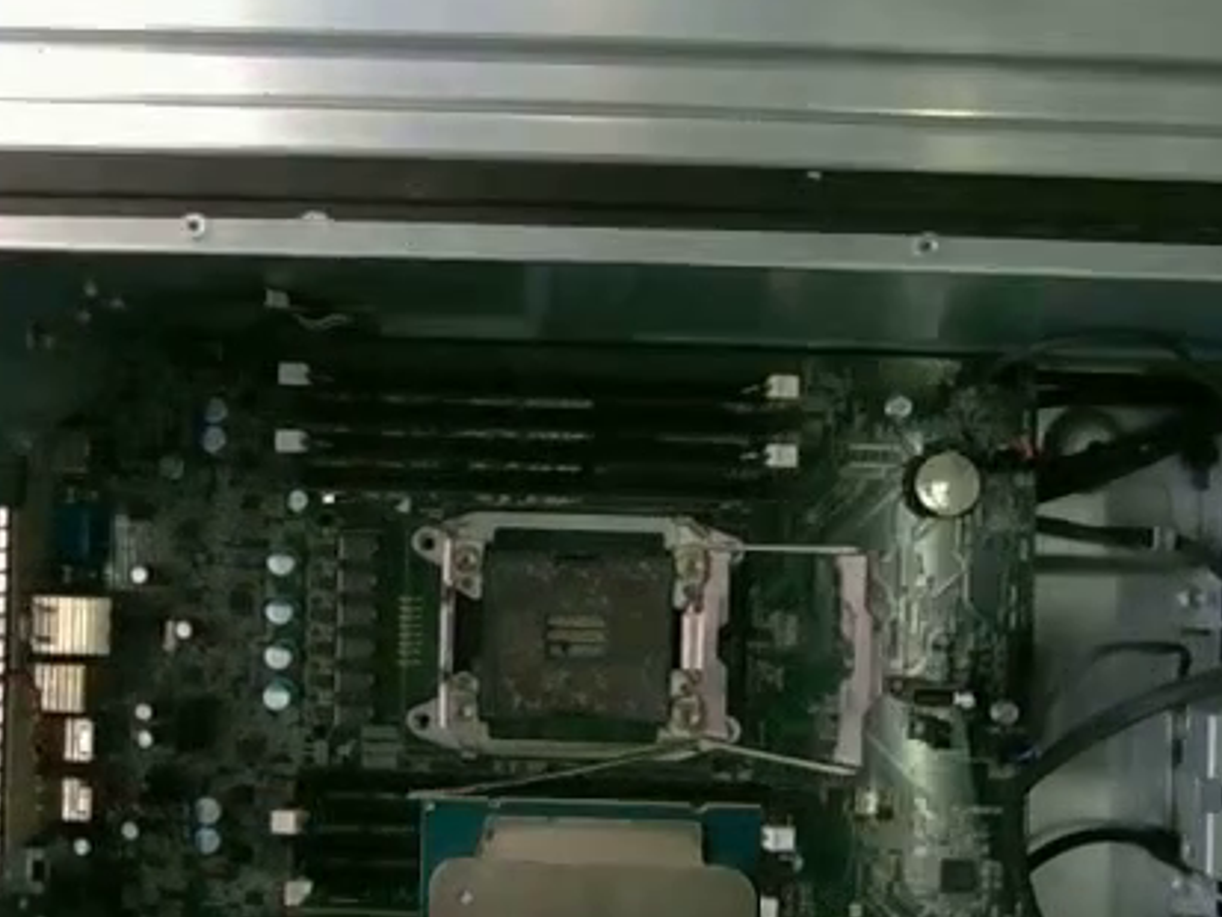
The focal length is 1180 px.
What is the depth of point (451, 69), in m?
0.39
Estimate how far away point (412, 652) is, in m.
0.37
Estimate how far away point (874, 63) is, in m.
0.39
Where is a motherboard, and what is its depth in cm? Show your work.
Position in the image: (368, 584)
Edges: (39, 702), (1016, 702)
Span in the image = 1016 - 39 = 977 px
True span ~ 29.6 cm
Depth = focal length * true span / span in the image = 1180 * 29.6 / 977 = 35.8 cm
